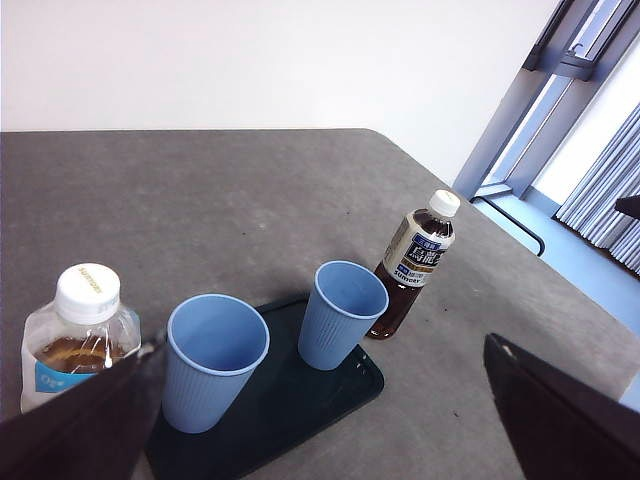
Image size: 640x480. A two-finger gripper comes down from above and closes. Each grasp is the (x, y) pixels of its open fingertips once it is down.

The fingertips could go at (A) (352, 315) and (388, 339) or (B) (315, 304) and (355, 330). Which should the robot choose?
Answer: A

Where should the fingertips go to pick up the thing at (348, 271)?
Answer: [[299, 297], [373, 338]]

